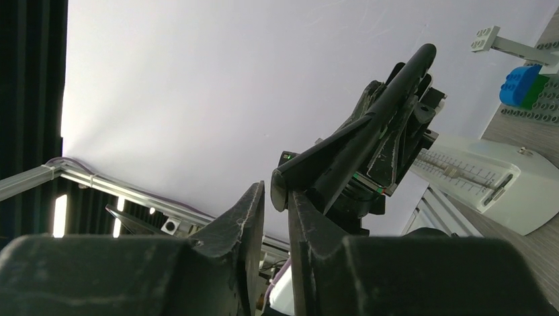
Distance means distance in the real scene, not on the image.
Going straight from pixel (246,205) to pixel (449,271) covers 86mm.
The camera is separated from pixel (246,205) by 111mm.
Looking through the camera, pixel (408,109) is about 176mm away.
